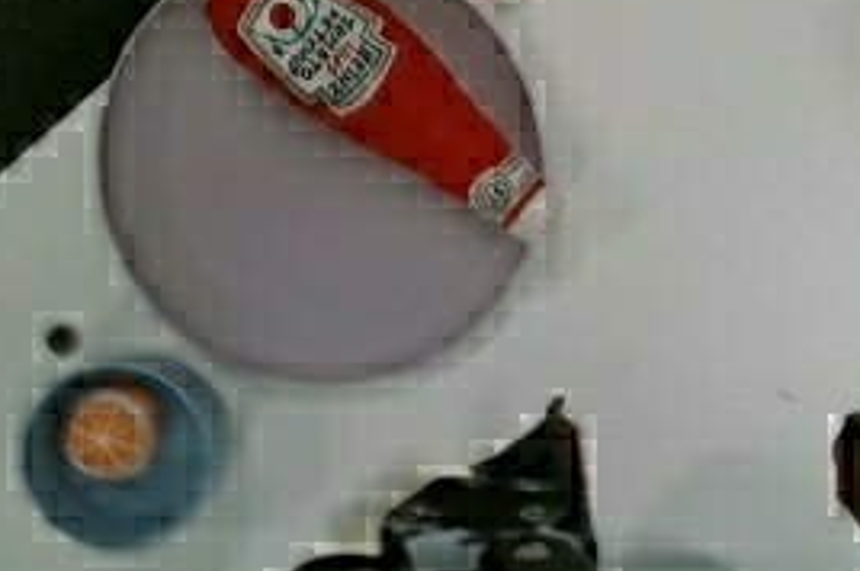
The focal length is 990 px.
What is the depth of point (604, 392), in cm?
59.5
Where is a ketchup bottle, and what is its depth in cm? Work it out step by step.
Pixel: (306, 30)
Endpoints: (354, 139), (423, 43)
Size in pixels = √((423 - 354)² + (139 - 43)²) = 118 px
Real size ≈ 6.5 cm
Distance = focal length · real size / size in pixels = 990 · 6.5 / 118 = 54.5 cm
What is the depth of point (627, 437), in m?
0.59
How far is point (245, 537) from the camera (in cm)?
58.2
